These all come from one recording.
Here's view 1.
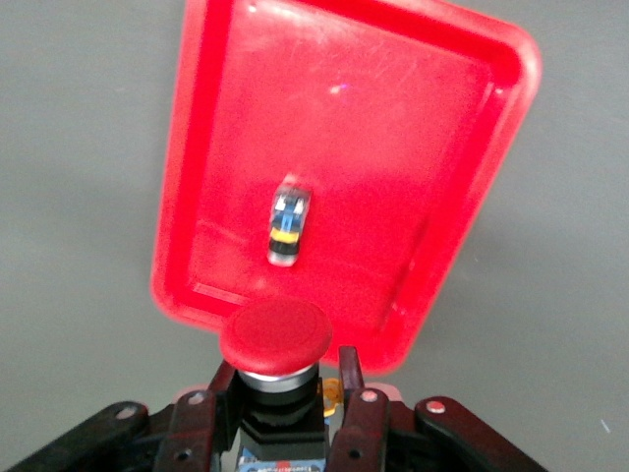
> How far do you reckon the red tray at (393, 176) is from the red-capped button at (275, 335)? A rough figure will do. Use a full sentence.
A straight line from the red tray at (393, 176) to the red-capped button at (275, 335) would be 26 cm long.
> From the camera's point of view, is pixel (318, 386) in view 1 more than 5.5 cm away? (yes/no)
yes
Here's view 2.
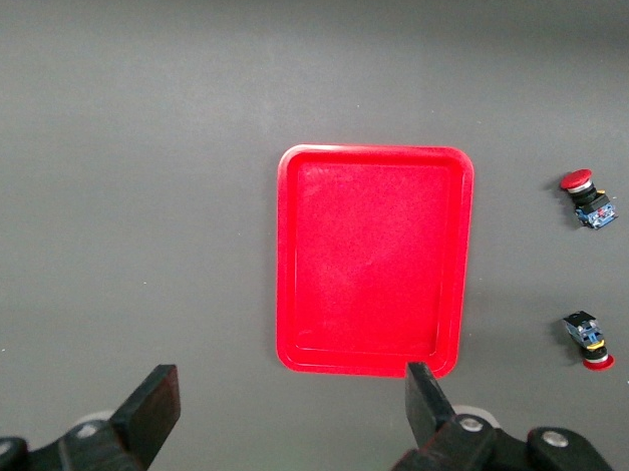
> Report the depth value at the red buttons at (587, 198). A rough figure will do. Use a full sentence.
Relative to the camera, the red buttons at (587, 198) sit at a depth of 51 cm.
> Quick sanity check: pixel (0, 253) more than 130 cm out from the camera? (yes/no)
no
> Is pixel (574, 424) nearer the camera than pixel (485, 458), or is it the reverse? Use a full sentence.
Comparing pixel (574, 424) with pixel (485, 458), the nearer to the camera is pixel (485, 458).
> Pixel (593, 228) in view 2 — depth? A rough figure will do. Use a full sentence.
The z-distance from the camera to pixel (593, 228) in view 2 is 53 cm.
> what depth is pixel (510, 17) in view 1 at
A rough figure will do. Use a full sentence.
The camera sees pixel (510, 17) in view 1 at a depth of 29 cm.
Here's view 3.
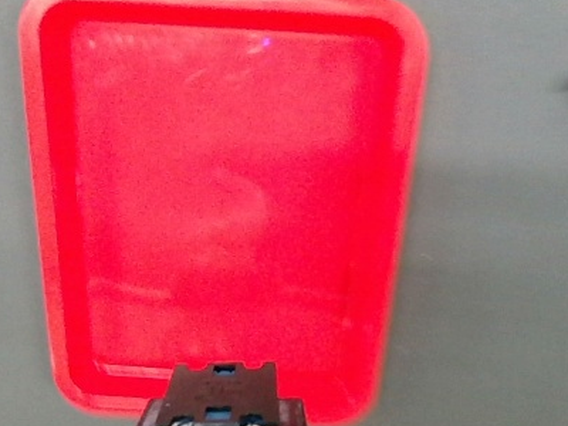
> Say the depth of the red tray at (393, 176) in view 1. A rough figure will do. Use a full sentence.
The distance from the camera to the red tray at (393, 176) in view 1 is 35 cm.
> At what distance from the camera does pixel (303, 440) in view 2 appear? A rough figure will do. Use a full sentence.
Measured from the camera, pixel (303, 440) in view 2 is 62 cm away.
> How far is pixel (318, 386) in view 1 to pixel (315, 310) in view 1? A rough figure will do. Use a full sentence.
Pixel (318, 386) in view 1 and pixel (315, 310) in view 1 sit about 3 cm from each other.
